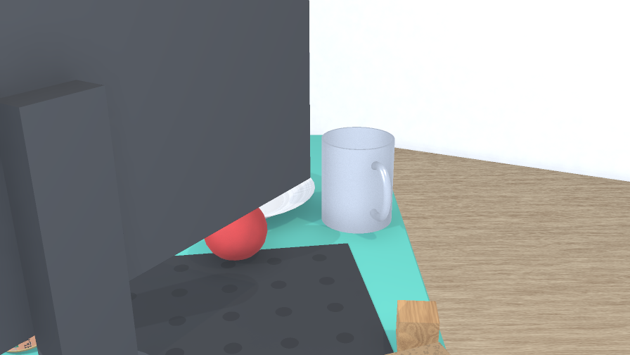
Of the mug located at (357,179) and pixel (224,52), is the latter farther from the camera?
nope
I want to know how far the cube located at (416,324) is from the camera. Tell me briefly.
Depth: 23.1 inches.
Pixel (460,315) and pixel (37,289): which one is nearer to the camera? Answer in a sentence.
Pretty sure it's pixel (37,289).
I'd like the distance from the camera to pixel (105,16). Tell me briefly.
15.8 inches, roughly.
